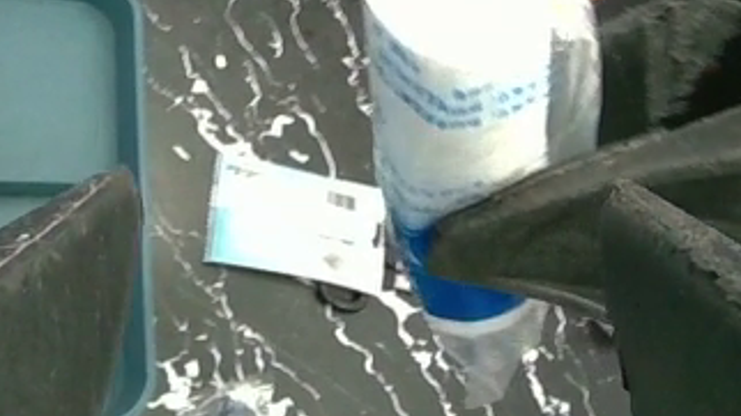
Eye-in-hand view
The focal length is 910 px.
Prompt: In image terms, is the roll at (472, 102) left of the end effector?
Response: No.

